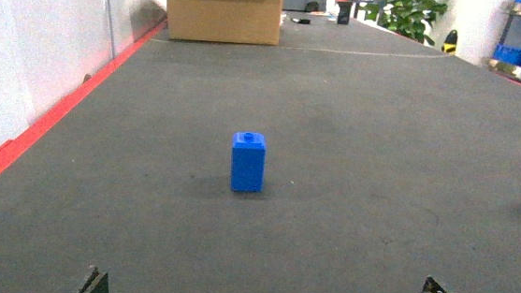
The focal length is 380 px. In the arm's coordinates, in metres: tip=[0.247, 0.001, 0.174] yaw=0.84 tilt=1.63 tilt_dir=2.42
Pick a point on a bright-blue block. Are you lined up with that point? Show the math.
Bright-blue block: at (246, 166)
Going straight down, the gripper lands: below the image
Offset right in the image: about 0.013 m
Offset up in the image: about 0.402 m
Image right, in the arm's axes = (cos(yaw), sin(yaw)) = (cos(0.84), sin(0.84)) = (0.667, 0.745)
Image up, in the arm's axes = (-sin(yaw), cos(yaw)) = (-0.745, 0.667)
Move = offset right * image right + offset up * image up = 0.013 * (0.667, 0.745) + 0.402 * (-0.745, 0.667) = (-0.291, 0.278) m
Goal = tip + move = (0.247, 0.001) + (-0.291, 0.278) = (-0.044, 0.279) m
Distance to move = sqrt((-0.291)^2 + 0.278^2) = 0.402 m
Lined up (within 0.02 m)? 0.402 >= 0.02, so no
